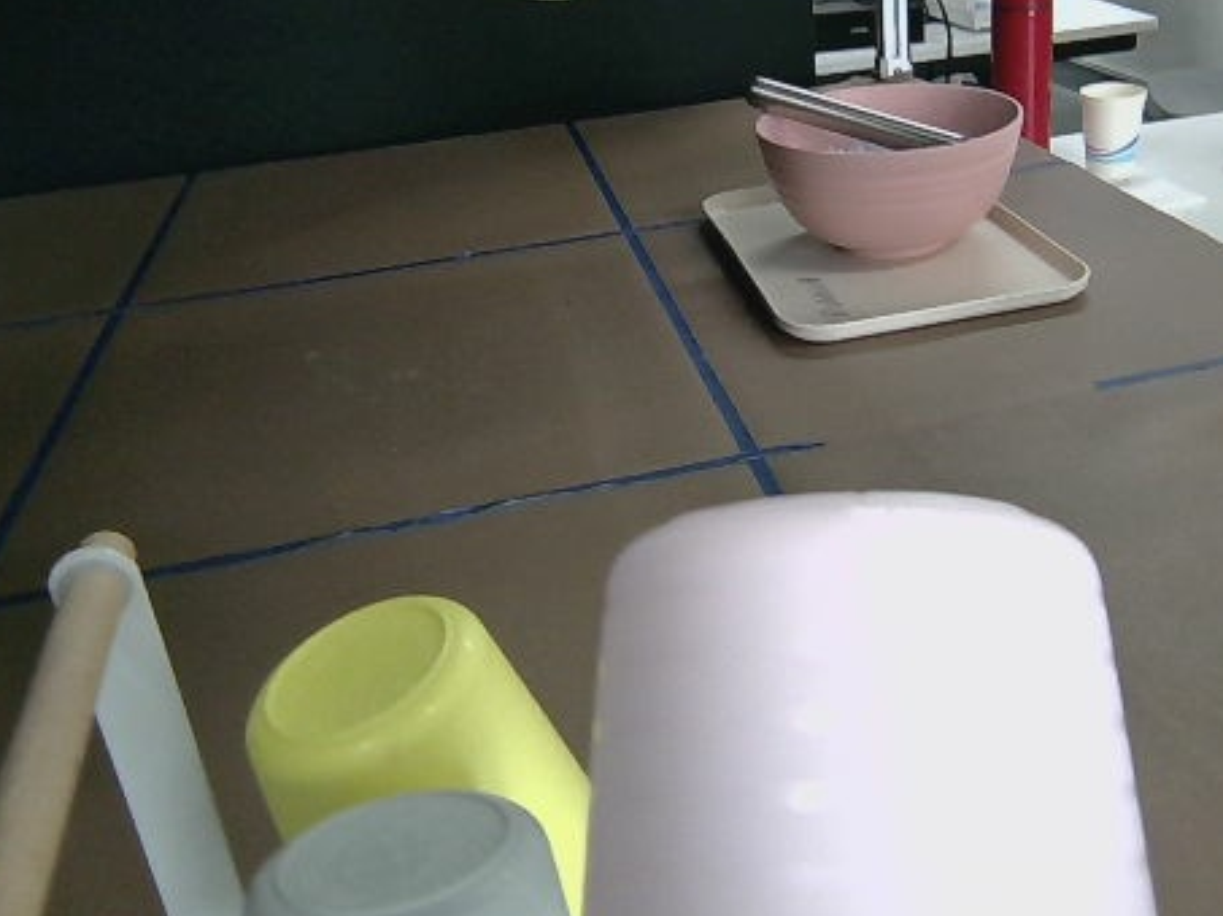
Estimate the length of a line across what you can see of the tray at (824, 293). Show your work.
Actual size ≈ 25.8 cm
Edge pixels: (739, 260), (1083, 288)
Size in the image = √((1083 − 739)² + (288 − 260)²) = 345 px
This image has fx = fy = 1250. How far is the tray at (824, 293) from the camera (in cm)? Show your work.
Depth = focal length × actual size / size in the image = 1250 × 25.8 / 345 = 93.5 cm
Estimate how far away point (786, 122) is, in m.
0.954
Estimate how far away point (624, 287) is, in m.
0.921
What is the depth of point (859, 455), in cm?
67.0
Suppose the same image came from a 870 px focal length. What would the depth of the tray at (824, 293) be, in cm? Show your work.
Depth = focal length × actual size / size in the image = 870 × 25.8 / 345 = 65.1 cm
